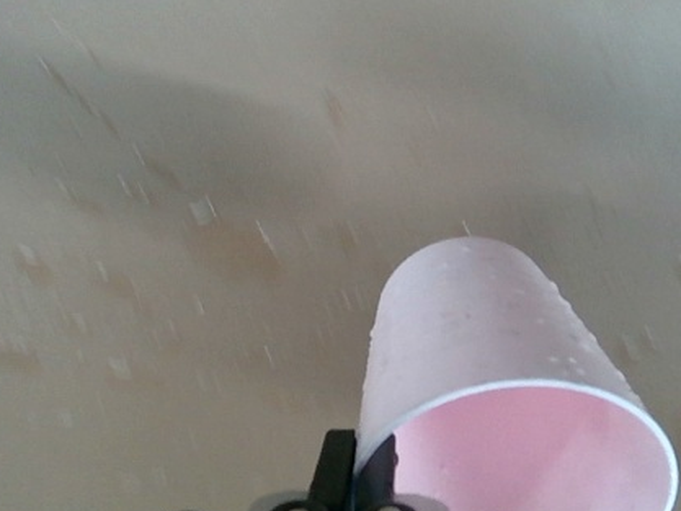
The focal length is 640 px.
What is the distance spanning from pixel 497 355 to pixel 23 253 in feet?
0.980

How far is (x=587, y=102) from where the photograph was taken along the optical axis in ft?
1.050

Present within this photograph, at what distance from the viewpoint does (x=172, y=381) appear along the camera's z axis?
39.0cm

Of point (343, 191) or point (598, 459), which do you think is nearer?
point (598, 459)

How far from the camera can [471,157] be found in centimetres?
33.3

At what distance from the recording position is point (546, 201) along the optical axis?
34.4 cm

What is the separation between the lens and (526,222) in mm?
350

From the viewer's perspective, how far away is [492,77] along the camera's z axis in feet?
1.032

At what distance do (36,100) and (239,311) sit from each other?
0.486 feet

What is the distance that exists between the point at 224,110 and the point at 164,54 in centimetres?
3.7

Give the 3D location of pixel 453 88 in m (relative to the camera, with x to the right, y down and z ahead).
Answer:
(0.057, -0.085, 0.317)

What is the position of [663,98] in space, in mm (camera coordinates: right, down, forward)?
(171, -83, 320)

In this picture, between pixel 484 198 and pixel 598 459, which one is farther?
pixel 484 198

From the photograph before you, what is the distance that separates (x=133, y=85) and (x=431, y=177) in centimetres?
15.6

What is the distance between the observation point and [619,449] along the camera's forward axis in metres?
0.153

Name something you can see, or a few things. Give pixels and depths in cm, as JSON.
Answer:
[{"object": "cup", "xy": [500, 376], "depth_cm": 12.4}]

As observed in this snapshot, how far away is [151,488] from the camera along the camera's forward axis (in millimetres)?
427

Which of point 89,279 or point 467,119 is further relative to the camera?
point 89,279
